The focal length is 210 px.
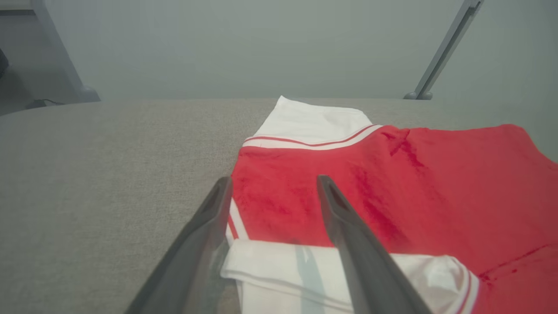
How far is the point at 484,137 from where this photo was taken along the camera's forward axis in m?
0.259

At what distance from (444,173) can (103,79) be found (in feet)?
2.266

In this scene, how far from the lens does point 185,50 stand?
0.473m

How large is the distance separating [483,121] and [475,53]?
48.4 cm

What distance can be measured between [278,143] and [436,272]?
6.05 inches

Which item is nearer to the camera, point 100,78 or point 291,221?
point 291,221

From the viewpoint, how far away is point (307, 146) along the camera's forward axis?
21.5 cm

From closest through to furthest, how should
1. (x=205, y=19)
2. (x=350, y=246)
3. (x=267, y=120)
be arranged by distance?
(x=350, y=246)
(x=267, y=120)
(x=205, y=19)

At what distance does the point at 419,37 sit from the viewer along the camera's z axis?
0.542m

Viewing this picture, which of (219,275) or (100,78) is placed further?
(100,78)

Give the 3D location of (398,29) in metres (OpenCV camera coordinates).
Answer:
(0.301, -0.346, 0.518)

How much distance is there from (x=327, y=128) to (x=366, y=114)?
8.4 cm

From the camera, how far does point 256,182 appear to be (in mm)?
174

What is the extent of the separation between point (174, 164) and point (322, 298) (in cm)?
16.1

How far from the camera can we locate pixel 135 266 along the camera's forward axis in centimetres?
13.2

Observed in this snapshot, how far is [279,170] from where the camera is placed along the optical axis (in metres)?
0.190

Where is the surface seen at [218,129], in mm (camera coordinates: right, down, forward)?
(-68, -42, 241)

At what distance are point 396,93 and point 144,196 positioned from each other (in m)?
0.723

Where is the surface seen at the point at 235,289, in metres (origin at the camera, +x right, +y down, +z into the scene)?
(-0.026, 0.074, 0.129)

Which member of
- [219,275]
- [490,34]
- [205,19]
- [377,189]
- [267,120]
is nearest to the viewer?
[219,275]

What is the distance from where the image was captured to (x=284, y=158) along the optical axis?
0.199 m

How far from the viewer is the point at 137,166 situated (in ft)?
0.621

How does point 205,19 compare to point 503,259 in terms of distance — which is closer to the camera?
point 503,259
